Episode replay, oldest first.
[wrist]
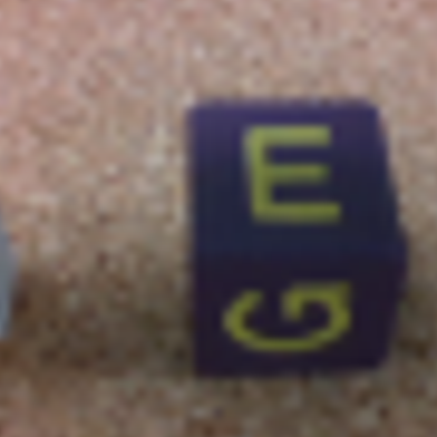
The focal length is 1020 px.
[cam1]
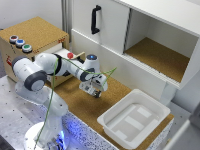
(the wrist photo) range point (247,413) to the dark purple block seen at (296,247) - 0.033 metres
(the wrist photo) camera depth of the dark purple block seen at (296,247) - 0.154 metres
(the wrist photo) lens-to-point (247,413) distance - 0.169 metres
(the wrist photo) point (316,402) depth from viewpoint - 0.170 metres
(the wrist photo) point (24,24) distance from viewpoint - 0.232 metres
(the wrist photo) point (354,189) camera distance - 0.159 metres
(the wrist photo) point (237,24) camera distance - 0.234 metres
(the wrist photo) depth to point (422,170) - 0.204 metres
